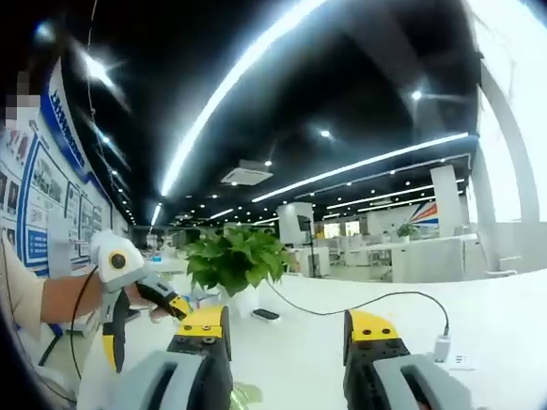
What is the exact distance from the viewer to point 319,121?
9.586 ft

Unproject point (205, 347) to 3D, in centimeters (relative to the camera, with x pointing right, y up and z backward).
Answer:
(-2.9, -5.6, -6.1)

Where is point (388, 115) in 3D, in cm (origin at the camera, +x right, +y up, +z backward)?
(175.5, 145.9, -252.5)

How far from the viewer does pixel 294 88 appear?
230.5cm

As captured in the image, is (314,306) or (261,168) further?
(261,168)

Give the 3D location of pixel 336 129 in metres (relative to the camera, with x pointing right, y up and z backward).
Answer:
(1.016, 1.287, -3.059)

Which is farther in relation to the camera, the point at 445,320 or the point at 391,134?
the point at 391,134

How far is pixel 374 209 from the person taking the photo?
200.87 inches

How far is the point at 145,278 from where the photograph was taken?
23.9 centimetres

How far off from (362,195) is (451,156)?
111.03 inches

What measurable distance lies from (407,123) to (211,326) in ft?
12.072

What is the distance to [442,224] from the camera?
11.056ft

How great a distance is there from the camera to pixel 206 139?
3.318m

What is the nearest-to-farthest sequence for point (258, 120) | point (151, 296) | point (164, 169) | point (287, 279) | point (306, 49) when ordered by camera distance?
point (151, 296)
point (287, 279)
point (306, 49)
point (258, 120)
point (164, 169)

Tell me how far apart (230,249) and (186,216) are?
582.8cm

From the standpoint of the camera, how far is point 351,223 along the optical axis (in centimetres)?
505.3

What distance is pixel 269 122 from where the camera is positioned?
298.3 centimetres

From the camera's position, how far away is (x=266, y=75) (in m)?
2.094

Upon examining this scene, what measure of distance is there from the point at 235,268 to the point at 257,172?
3831 millimetres

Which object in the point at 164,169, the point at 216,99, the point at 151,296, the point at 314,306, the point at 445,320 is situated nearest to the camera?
the point at 151,296

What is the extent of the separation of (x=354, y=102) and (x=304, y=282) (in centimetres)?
252.9

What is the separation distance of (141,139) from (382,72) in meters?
3.875

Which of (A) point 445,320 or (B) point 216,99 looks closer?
(A) point 445,320
